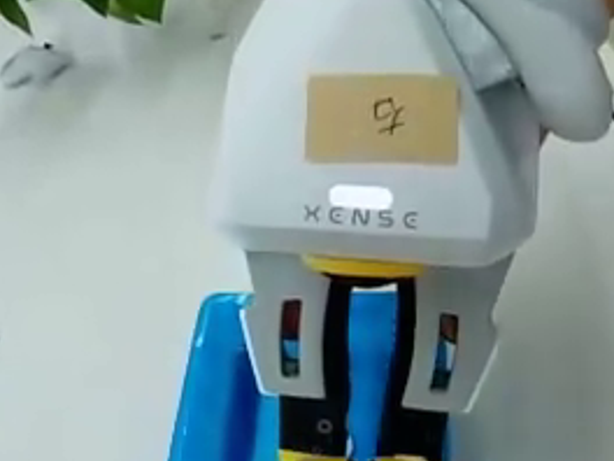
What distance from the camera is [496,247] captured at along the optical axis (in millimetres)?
82

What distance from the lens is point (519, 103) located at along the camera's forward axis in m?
0.091

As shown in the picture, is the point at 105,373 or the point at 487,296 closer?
the point at 487,296

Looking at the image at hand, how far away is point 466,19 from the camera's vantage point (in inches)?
3.07

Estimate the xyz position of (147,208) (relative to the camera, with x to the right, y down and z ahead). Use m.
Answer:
(-0.130, -0.018, 0.386)

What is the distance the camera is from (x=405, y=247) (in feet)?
0.266

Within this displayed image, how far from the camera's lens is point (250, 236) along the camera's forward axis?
0.087m

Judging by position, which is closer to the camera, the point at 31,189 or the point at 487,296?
the point at 487,296

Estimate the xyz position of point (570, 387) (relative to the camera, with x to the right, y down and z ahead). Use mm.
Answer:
(146, 89, 237)

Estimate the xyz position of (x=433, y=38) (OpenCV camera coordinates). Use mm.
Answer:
(21, -34, 79)

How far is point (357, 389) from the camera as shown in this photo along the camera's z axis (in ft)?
0.844

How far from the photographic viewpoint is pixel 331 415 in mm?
159

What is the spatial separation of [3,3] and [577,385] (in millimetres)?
647

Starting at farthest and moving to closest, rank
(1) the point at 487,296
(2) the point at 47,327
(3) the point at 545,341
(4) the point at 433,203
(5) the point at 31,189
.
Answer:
(5) the point at 31,189
(2) the point at 47,327
(3) the point at 545,341
(1) the point at 487,296
(4) the point at 433,203

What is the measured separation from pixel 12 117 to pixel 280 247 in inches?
24.08

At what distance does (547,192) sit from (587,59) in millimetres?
298

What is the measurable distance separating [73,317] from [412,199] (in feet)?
1.028

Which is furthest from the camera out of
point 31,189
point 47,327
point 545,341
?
point 31,189

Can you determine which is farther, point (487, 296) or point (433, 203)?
point (487, 296)

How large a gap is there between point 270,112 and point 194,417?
17.7cm

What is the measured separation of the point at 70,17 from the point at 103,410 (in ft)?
1.728

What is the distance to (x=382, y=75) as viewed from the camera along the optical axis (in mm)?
79

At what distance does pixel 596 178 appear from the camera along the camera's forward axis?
33.9cm
